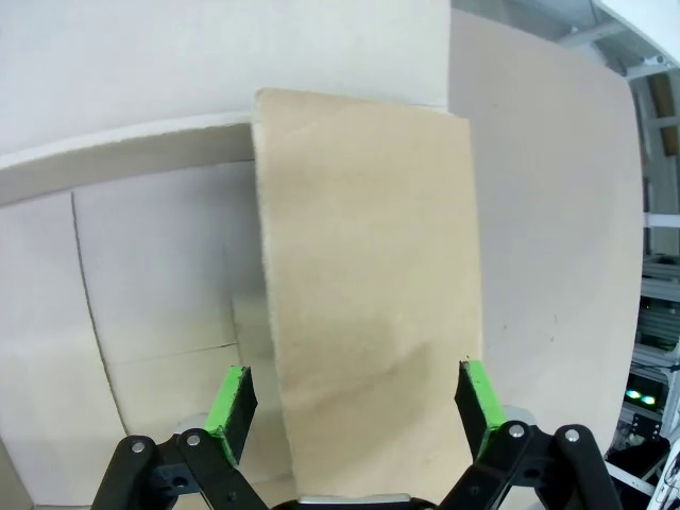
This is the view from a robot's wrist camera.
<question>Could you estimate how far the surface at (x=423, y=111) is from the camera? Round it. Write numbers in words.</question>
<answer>Sixteen centimetres</answer>
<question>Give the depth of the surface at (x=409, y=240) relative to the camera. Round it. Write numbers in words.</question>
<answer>Fifteen centimetres</answer>
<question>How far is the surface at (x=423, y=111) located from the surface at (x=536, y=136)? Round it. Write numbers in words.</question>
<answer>Twenty-four centimetres</answer>
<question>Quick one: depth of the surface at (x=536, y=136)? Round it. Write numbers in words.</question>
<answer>Thirty-three centimetres</answer>
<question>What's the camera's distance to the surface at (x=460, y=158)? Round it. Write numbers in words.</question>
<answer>Seventeen centimetres</answer>
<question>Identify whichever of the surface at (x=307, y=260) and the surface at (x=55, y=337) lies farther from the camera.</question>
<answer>The surface at (x=55, y=337)</answer>
